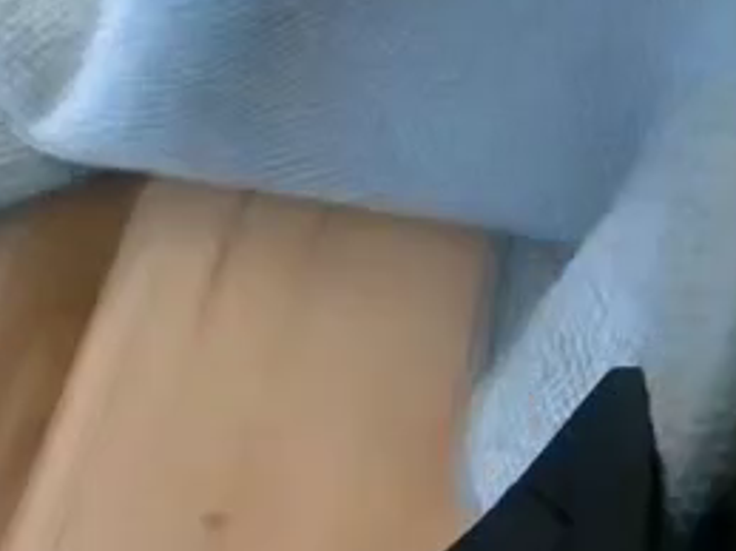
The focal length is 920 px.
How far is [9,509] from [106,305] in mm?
36

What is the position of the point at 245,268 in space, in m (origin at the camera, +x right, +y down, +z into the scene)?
(-0.020, -0.001, 0.173)

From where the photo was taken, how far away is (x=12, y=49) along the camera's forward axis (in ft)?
0.576

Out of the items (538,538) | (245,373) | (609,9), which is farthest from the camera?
(245,373)

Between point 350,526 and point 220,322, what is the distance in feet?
0.139

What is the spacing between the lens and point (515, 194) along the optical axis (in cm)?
16.5

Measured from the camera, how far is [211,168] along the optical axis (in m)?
0.171

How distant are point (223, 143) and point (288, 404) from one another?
0.154 ft

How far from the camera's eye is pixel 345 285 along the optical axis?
17.0cm

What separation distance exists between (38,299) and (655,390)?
0.118 meters

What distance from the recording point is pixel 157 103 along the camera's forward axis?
6.61 inches

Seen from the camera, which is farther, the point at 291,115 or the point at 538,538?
the point at 291,115

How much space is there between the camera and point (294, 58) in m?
0.163

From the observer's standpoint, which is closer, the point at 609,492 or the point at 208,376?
the point at 609,492

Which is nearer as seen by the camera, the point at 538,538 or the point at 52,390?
the point at 538,538

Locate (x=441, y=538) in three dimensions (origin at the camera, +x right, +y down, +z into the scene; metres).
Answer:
(0.013, 0.045, 0.161)

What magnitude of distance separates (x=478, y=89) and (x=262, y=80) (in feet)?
0.121

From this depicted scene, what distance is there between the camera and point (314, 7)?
6.29 inches

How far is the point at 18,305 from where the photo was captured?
0.575 ft

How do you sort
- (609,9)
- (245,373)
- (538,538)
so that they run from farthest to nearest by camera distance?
(245,373) > (609,9) > (538,538)

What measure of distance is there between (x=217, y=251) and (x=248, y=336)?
1.6cm

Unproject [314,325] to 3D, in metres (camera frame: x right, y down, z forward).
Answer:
(-0.009, 0.009, 0.170)

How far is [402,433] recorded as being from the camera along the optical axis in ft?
0.542
